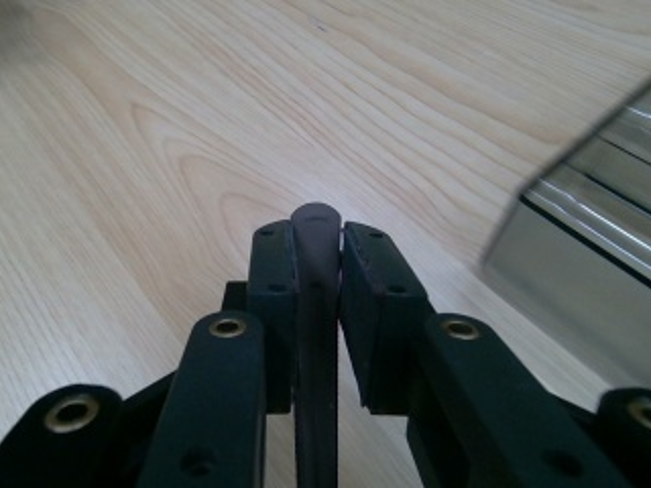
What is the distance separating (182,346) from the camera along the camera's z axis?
0.137m

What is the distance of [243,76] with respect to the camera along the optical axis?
215 mm

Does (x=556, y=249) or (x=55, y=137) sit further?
(x=55, y=137)

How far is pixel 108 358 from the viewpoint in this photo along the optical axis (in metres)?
0.134

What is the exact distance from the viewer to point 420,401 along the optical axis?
75 mm

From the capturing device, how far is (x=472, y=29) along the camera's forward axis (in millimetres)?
239

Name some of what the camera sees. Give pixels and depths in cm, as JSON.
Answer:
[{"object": "box", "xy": [625, 234], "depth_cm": 16.6}]

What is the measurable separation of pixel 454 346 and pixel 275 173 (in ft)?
0.412

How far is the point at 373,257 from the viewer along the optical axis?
0.287 feet

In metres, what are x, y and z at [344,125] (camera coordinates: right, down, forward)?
(0.008, -0.052, 0.196)

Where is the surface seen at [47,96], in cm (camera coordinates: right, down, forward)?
(-13.8, -7.3, 20.6)

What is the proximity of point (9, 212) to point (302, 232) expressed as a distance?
5.49 inches

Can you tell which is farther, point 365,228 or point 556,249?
point 556,249

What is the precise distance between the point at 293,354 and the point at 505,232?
0.099 meters

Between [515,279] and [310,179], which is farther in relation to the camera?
[310,179]

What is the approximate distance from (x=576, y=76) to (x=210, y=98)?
17.2 centimetres

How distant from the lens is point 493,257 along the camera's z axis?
0.155 meters

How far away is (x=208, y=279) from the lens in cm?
15.1
